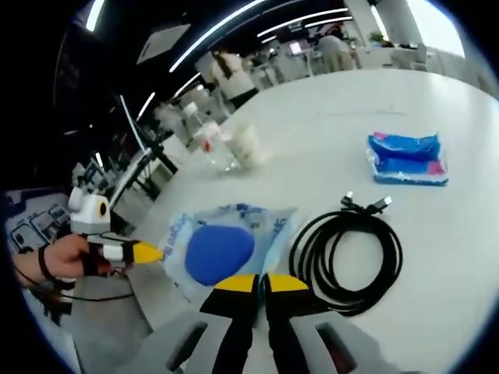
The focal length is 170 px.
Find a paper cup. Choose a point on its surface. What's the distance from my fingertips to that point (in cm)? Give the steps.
Where the fingertips would meet: pixel (269, 261), depth ≈ 12.8 cm
Paper cup: pixel (243, 143), depth ≈ 28.4 cm
Ahead = object depth − fingertip depth = 28.4 − 12.8 = 15.6 cm
Right of the fingertips ≈ -3.4 cm
Down from the fingertips ≈ -14.5 cm
Total distance = √(ahead² + right² + down²) = √(15.6² + (-3.4)² + (-14.5)²) = 21.6 cm
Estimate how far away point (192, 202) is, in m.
0.361
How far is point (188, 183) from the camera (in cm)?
45.1
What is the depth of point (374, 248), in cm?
13.0
